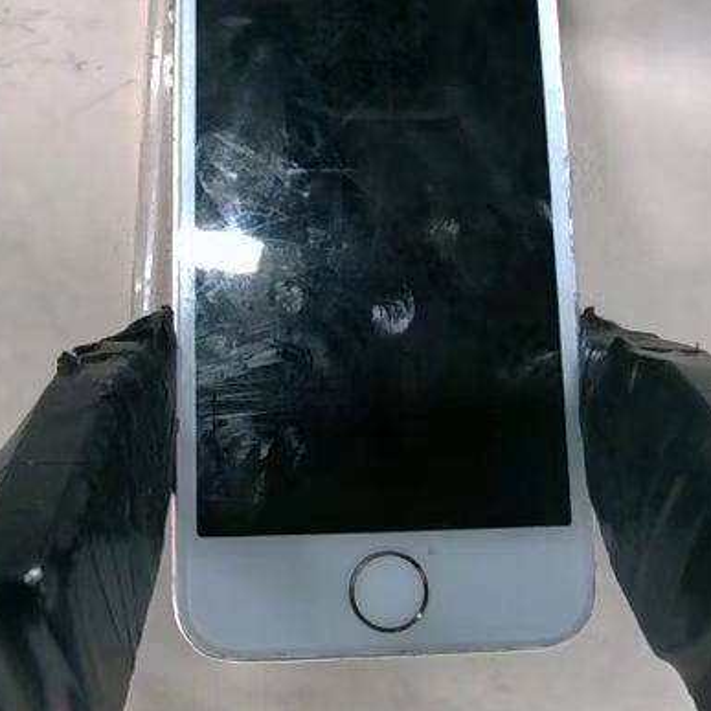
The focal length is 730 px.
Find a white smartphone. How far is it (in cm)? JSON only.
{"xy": [381, 496], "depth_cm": 9.0}
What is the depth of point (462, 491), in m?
0.091
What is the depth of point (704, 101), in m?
0.120
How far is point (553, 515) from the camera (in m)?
0.091
